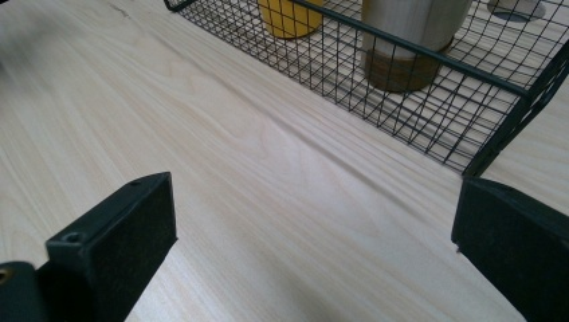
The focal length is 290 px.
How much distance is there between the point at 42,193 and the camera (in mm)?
225

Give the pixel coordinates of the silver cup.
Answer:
(412,38)

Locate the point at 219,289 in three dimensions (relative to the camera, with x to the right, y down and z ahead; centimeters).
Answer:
(-3.8, 7.6, 17.2)

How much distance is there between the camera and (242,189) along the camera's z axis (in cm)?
20.7

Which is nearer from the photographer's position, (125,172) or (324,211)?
(324,211)

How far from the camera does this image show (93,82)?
29.7cm

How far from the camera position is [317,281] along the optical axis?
0.550 feet

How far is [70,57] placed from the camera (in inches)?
12.89

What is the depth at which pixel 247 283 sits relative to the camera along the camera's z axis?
17.2 centimetres

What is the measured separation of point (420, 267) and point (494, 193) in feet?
0.346

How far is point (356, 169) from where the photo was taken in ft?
0.673

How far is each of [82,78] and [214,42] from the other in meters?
0.142

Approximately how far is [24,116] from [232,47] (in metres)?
0.212

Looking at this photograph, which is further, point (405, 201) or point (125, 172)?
point (125, 172)

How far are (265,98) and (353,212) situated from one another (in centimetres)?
12.6

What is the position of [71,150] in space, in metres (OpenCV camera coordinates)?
(-0.181, -0.008, 0.247)

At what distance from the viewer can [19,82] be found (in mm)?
310

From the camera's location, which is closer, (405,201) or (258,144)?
(405,201)
